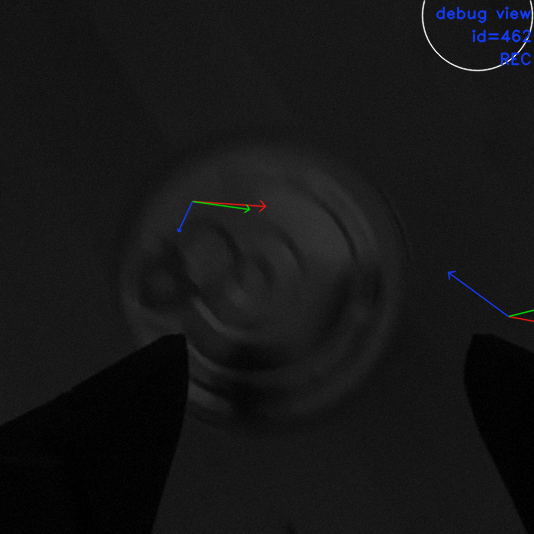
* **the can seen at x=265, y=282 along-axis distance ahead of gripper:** 2.6 inches.
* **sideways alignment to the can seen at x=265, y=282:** 0.6 inches left.
